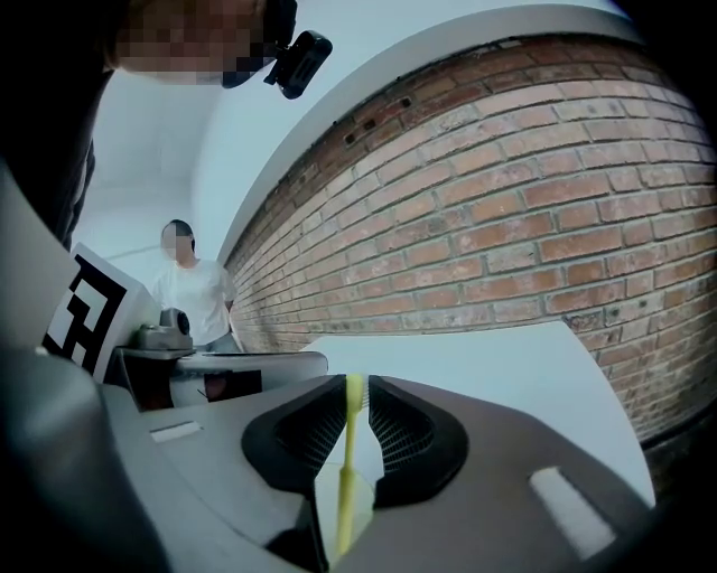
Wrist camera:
Prompt: For this image, determine the depth of the surface at (353,149). Report lengths in inches.
Response: I'd estimate 16.1 inches.

Prompt: What's the camera depth reading for the surface at (250,293) in inches?
Response: Depth: 43.8 inches.

Prompt: which of the surface at (424,323) and the surface at (331,301) does the camera see from farther away
Response: The surface at (331,301) lies farther out.

Prompt: Distance of the surface at (384,357) from the lens in inches?
Response: Maybe 16.1 inches.

Prompt: Quick one: depth of the surface at (382,348) in inches?
Response: About 17.9 inches from the camera.

Prompt: What's the distance to the surface at (354,357) from the camera position in inches?
Response: Its depth is about 18.1 inches.

